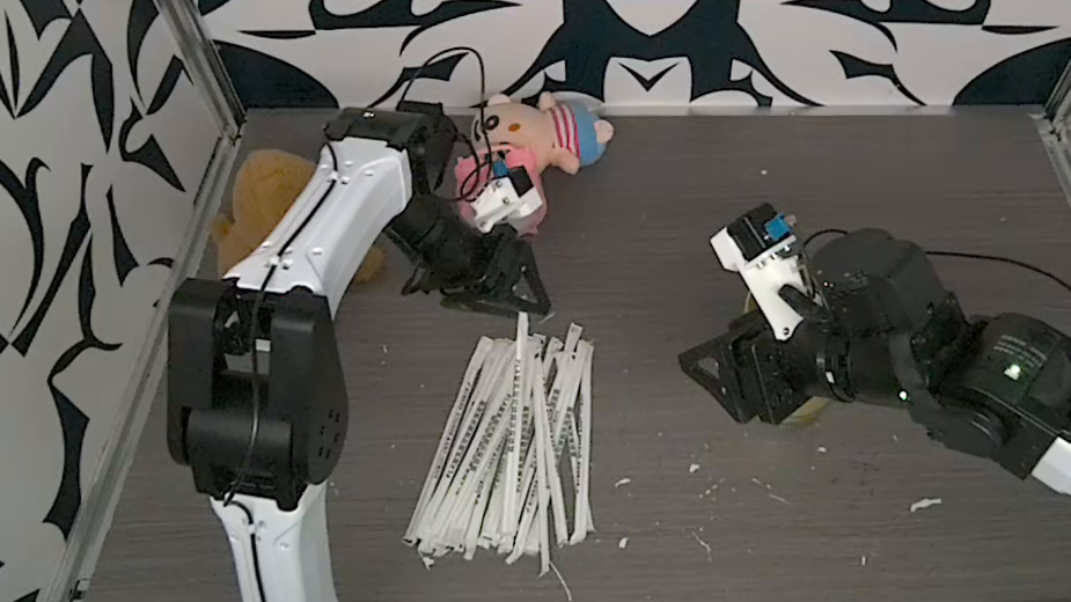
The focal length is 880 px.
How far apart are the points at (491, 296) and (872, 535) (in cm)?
45.0
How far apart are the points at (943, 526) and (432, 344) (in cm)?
57.2
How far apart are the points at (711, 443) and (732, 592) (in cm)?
14.7
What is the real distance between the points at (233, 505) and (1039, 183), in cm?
104.5
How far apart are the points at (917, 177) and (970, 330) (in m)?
0.643
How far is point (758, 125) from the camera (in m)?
1.251
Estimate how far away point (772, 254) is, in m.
0.623
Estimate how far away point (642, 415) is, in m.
0.947
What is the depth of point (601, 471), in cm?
90.9
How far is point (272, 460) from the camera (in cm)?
52.6
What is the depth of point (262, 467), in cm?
52.8
